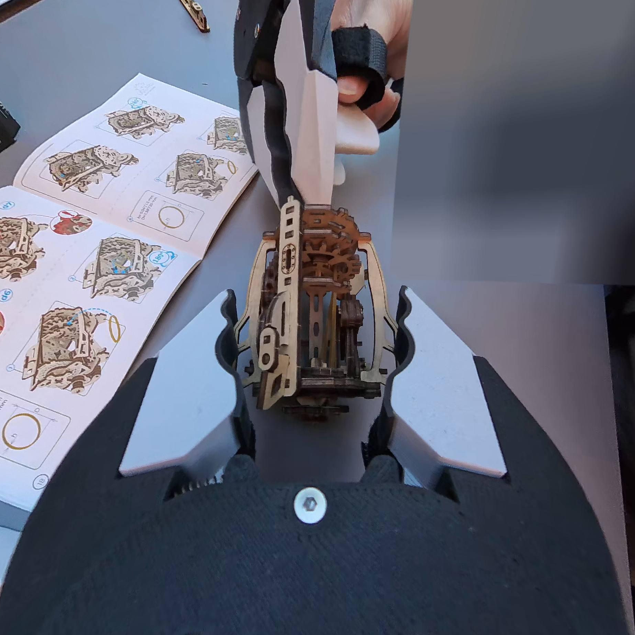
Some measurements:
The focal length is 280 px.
I want to know how far the grey table located at [488, 340] is from the camera. In mm, please. 197
Work out how far the black box located at [0, 126] is from the camera's viewpoint. In mm, please. 193
Give me the range from the camera to the loose wooden strip located at [192, 8]. In mm, please. 284
Does the spot at pixel [225, 293] lie farther from the camera than the open instruction booklet located at [96, 233]? no
Length of the straight line joining the grey table located at [488, 340] and the open instruction booklet located at [96, 233]? In mm, please. 278
